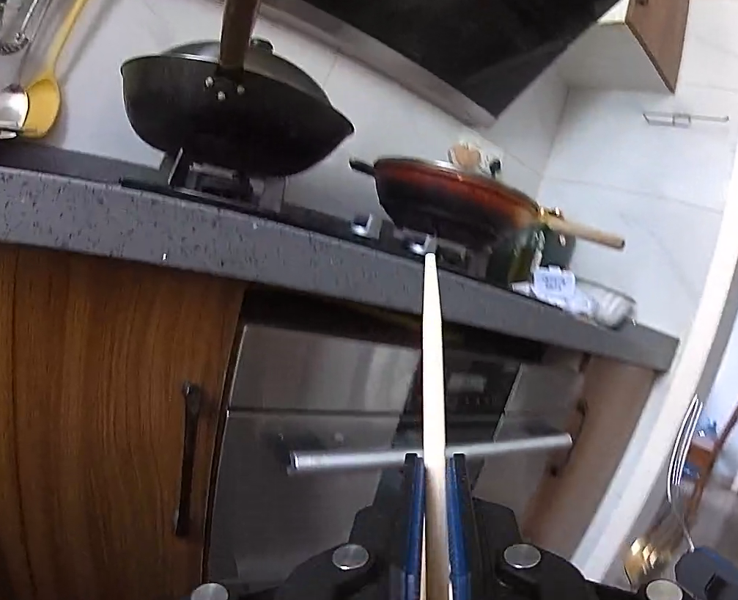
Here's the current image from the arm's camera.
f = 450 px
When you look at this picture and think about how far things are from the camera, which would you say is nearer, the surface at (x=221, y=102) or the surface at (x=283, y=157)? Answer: It looks like the surface at (x=221, y=102) is nearer.
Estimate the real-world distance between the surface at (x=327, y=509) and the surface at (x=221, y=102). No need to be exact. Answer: About 0.47 m, straight-line.
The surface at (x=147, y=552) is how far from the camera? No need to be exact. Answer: The surface at (x=147, y=552) sits about 0.34 m away.
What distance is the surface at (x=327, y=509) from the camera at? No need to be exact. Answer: Depth: 0.46 m.
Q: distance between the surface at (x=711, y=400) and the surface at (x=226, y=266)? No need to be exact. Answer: I get 3.71 m.
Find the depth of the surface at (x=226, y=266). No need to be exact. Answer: It's roughly 0.31 m from the lens.
